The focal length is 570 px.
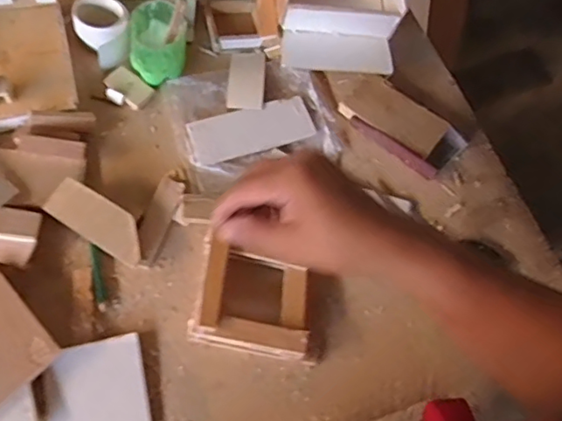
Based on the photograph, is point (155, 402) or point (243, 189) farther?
point (155, 402)

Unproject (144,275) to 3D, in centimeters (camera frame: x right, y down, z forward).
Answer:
(-12.9, 5.9, 52.6)

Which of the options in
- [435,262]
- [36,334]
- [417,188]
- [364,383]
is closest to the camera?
[435,262]

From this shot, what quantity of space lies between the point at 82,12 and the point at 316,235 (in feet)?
1.285

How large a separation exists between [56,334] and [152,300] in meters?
0.088

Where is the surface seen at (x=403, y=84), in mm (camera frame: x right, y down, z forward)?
(139, -151, 684)

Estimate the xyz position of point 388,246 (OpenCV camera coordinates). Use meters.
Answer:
(0.067, 0.021, 0.392)

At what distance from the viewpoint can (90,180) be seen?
54.9 centimetres

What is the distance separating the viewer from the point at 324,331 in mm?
539

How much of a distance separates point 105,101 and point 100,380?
285 millimetres

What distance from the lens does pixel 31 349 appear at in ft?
1.486

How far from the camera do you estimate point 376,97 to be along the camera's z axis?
0.641 metres

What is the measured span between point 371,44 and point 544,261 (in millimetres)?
279

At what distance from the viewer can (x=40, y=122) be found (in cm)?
53.3

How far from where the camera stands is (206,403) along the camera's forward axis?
1.625ft

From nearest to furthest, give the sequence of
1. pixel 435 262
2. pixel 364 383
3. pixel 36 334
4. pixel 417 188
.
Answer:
pixel 435 262, pixel 36 334, pixel 364 383, pixel 417 188

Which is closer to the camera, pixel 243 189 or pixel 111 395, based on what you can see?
pixel 243 189

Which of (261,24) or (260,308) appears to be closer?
(260,308)

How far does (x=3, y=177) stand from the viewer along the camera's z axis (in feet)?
1.669

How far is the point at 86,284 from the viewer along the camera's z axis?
50.6cm

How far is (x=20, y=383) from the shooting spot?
0.446 m

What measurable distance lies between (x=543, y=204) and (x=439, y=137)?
4.285 feet

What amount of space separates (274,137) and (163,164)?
4.85 inches
